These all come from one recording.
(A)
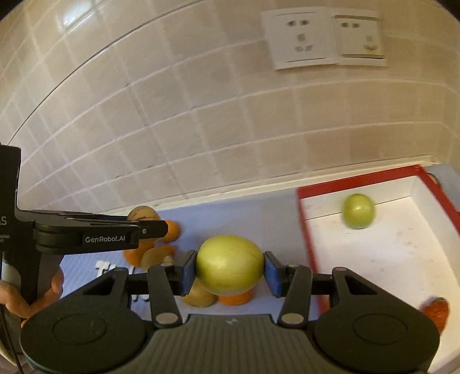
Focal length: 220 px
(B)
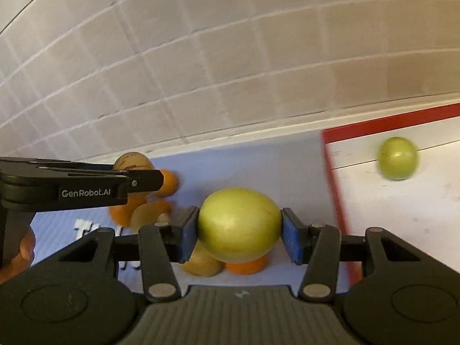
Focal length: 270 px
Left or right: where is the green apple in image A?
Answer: right
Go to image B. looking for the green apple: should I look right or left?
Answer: right
